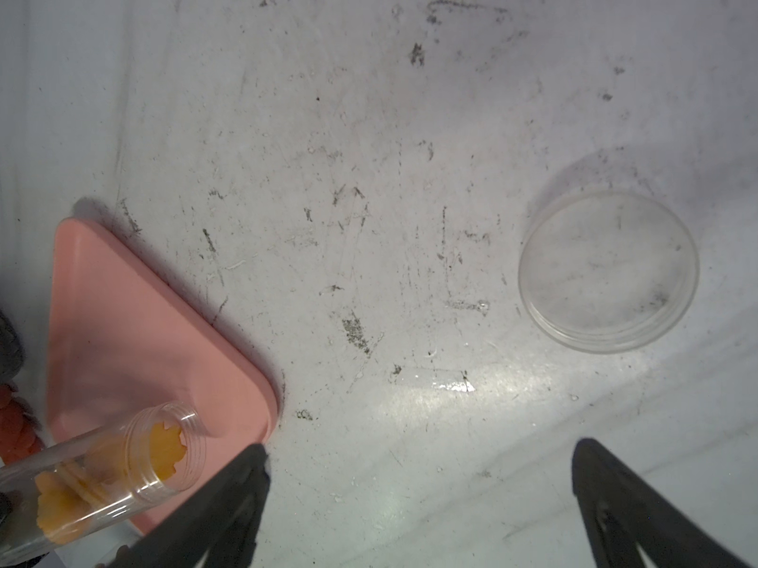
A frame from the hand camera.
What depth does the camera see the jar located at 93,480 at? Measure in mm. Just the number. -> 223
Give the up/down error between the gripper's forward axis and the jar located at 93,480, measured in the wrist camera view. Measure in mm. Just the number. Positive means down. -> 131
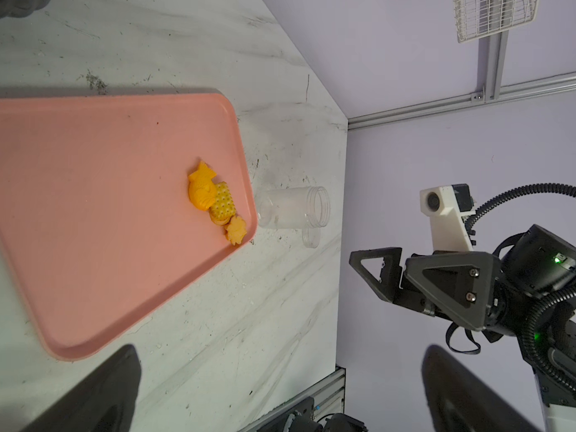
What depth does the camera see the pink rectangular tray located at 79,167 at? Measure in mm. Just the number. -> 270
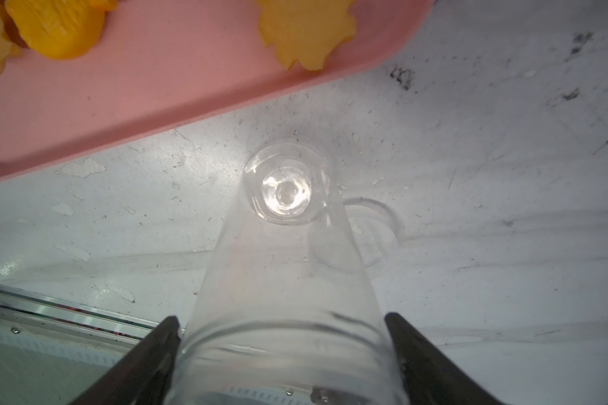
What depth does the camera see the pink tray located at 179,63 at? Measure in mm. Just the number. -> 123
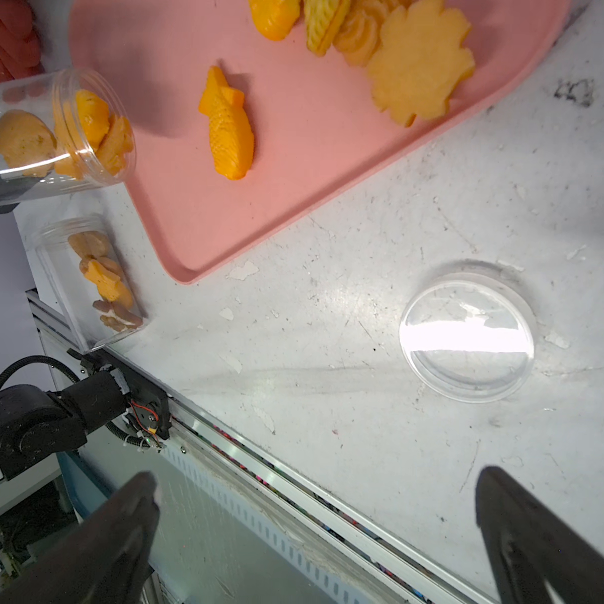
What depth does the camera see the pink tray located at 154,45 at? Measure in mm. Just the number. -> 242
